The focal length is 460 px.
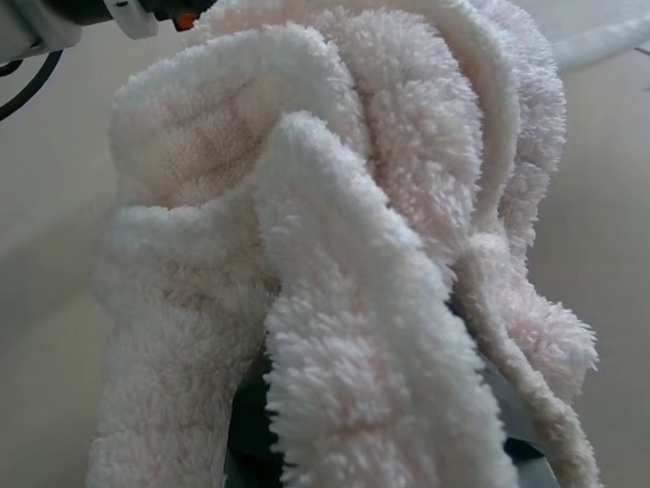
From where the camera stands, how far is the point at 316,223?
0.199 ft

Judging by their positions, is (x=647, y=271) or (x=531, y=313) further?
(x=647, y=271)

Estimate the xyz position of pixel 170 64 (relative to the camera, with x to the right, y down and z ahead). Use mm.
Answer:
(-27, -32, 80)

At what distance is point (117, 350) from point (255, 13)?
2.63 inches

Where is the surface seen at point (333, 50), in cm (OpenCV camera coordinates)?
(0.1, -3.0, 7.0)

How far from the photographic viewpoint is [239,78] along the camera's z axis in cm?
7.5

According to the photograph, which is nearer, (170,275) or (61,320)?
(170,275)

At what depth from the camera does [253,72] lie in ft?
0.24

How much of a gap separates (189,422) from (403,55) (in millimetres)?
67

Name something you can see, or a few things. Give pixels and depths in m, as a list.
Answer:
- towel (320, 233): 0.061 m

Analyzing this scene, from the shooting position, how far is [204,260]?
0.08 m

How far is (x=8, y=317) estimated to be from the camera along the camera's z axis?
0.26 metres

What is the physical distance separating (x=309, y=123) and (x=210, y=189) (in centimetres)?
2.5

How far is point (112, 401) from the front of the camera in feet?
0.25

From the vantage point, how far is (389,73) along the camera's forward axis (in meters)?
0.07

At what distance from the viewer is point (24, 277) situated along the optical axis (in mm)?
271
